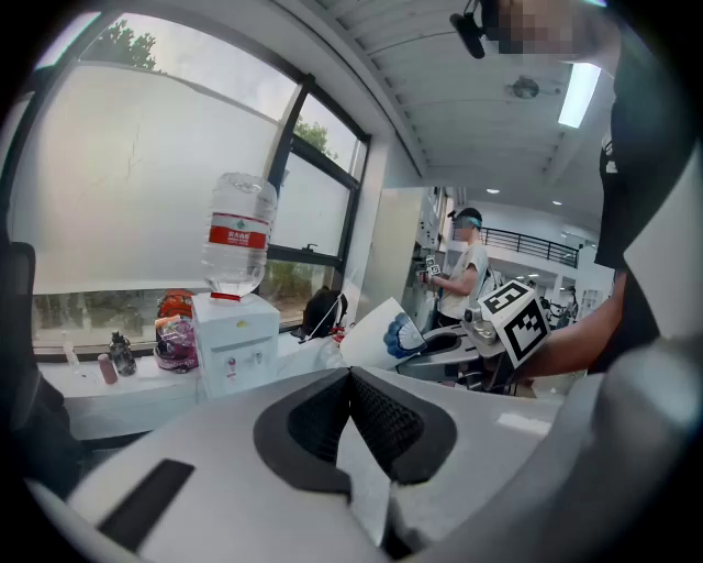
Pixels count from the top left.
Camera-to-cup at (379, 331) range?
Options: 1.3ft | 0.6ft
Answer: 0.6ft
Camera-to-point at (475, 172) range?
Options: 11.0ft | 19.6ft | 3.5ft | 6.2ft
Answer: 6.2ft
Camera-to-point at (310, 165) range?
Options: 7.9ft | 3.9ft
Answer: 3.9ft
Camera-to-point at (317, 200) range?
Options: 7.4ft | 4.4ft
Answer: 4.4ft
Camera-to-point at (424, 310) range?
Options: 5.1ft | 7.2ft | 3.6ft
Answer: 7.2ft
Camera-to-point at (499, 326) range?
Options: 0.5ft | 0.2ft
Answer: 0.5ft
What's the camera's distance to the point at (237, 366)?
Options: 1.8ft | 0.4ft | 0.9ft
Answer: 1.8ft
